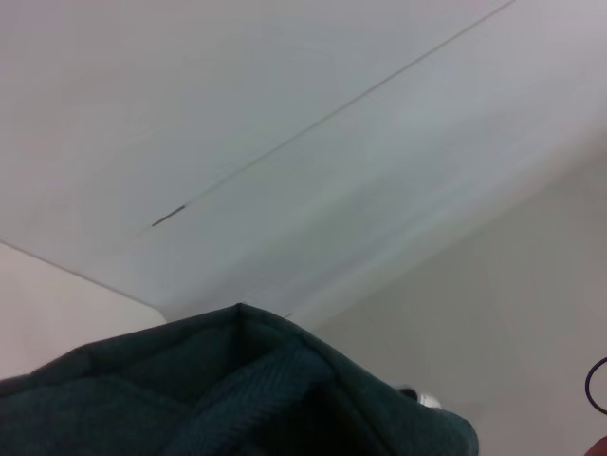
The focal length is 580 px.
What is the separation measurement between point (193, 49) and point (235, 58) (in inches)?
1.73

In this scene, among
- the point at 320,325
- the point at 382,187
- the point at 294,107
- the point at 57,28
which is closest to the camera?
the point at 57,28

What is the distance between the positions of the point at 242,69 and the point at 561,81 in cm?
61.1

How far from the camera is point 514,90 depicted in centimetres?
83.7

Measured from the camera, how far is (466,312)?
1416 mm

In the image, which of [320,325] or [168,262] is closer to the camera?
[168,262]

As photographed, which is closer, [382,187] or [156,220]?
[156,220]

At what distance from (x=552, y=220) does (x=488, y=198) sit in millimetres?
224

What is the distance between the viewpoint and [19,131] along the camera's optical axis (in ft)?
1.405

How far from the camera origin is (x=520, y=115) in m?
0.933

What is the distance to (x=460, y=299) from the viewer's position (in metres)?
1.425

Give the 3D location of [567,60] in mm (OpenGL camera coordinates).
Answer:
(388, 244, -838)

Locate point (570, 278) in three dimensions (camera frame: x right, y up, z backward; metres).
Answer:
(0.637, -0.113, -1.363)

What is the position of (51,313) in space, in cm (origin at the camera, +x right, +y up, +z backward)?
(-23.3, -7.9, -55.3)

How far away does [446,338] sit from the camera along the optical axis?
1416mm

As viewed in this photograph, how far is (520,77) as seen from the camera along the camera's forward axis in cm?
80.6

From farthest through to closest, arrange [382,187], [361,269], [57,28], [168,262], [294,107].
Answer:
[361,269] > [382,187] > [168,262] > [294,107] > [57,28]

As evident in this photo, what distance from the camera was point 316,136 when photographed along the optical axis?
657 millimetres

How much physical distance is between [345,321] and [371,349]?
3.70 inches

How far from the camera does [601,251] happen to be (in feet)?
4.445

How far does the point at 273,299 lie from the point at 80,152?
0.692 m

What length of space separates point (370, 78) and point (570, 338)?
1.001 meters

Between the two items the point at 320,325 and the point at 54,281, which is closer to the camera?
the point at 54,281
